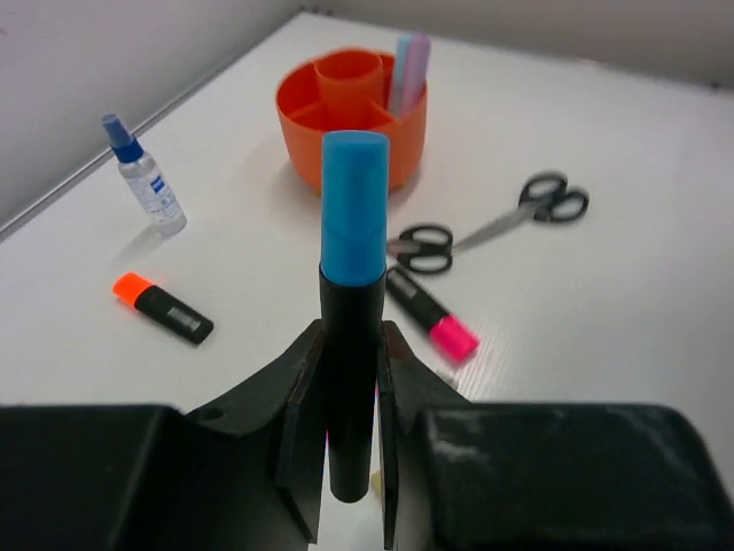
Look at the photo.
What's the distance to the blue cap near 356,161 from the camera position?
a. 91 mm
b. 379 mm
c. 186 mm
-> a
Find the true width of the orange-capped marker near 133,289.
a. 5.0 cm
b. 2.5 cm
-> b
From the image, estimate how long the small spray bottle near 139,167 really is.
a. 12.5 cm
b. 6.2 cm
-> a
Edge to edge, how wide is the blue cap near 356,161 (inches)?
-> 0.5 in
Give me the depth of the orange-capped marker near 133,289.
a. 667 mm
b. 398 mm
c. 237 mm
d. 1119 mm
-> b
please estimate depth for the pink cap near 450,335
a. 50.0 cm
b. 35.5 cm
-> b
